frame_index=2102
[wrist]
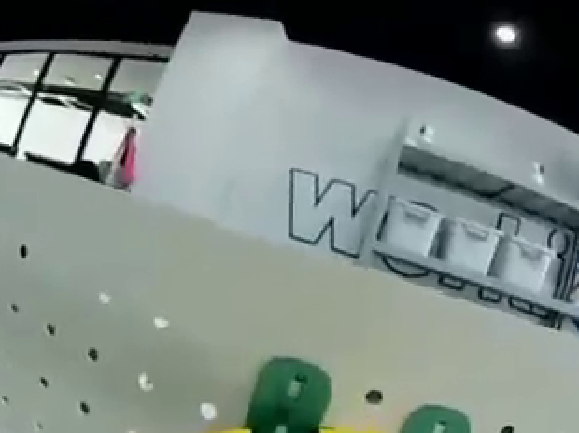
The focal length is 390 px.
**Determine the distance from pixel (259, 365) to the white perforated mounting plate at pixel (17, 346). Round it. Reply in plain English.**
As the crow flies, pixel (259, 365) to the white perforated mounting plate at pixel (17, 346) is 0.1m.

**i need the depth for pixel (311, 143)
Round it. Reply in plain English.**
From the viewpoint of this photo, pixel (311, 143) is 2.6m away.

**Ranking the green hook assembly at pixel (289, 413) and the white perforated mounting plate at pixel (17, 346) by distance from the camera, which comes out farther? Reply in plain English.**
Comparing the white perforated mounting plate at pixel (17, 346) and the green hook assembly at pixel (289, 413), the more distant object is the white perforated mounting plate.

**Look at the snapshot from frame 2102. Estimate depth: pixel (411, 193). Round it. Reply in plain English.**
The image puts pixel (411, 193) at a depth of 2.5m.

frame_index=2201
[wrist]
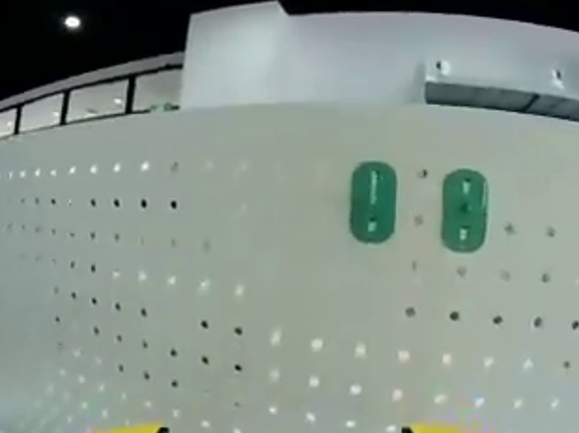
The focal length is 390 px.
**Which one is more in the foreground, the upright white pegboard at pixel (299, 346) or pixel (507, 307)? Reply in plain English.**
Comparing the upright white pegboard at pixel (299, 346) with pixel (507, 307), the nearer to the camera is pixel (507, 307).

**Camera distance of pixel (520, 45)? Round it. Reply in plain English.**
Looking through the camera, pixel (520, 45) is about 2.3m away.

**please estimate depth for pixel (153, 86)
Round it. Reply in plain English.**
From the lens, pixel (153, 86) is about 3.7m away.

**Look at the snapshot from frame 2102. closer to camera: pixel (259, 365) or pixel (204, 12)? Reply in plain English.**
Of pixel (259, 365) and pixel (204, 12), nearest the camera position is pixel (259, 365).

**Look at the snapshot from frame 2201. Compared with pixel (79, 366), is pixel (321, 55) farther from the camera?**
Yes.

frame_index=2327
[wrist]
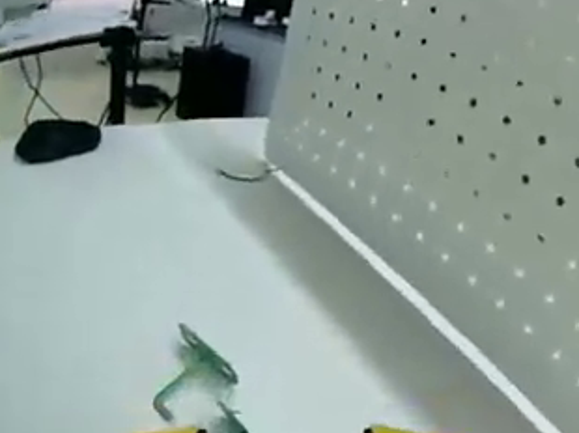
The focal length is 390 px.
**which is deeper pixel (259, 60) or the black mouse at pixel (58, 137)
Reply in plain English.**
Between pixel (259, 60) and the black mouse at pixel (58, 137), the object deeper in the scene is pixel (259, 60).

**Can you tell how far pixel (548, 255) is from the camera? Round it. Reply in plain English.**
The depth at pixel (548, 255) is 0.2m.

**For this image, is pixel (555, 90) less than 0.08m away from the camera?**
No.

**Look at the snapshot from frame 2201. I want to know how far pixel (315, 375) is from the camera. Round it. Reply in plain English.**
The z-distance from the camera to pixel (315, 375) is 0.2m.

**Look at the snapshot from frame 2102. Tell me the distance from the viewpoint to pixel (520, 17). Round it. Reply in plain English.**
Pixel (520, 17) has a depth from the camera of 2.0m.

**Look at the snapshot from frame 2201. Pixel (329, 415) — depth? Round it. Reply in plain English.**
The estimated depth of pixel (329, 415) from the camera is 0.2m.

